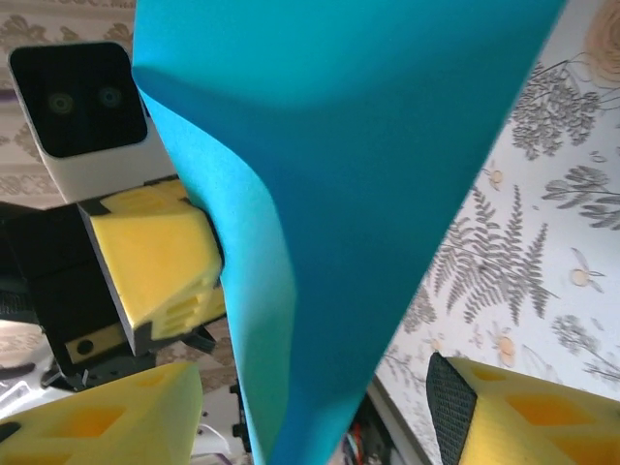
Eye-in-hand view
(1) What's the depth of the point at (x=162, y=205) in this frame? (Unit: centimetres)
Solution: 11.1 cm
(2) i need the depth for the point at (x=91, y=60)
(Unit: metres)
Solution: 0.148 m
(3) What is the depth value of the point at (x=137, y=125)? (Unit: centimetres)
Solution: 16.4 cm
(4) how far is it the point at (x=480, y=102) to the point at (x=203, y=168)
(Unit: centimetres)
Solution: 6.2 cm
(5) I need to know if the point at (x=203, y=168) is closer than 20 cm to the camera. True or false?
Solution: true
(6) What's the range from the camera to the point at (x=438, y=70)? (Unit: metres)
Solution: 0.066 m
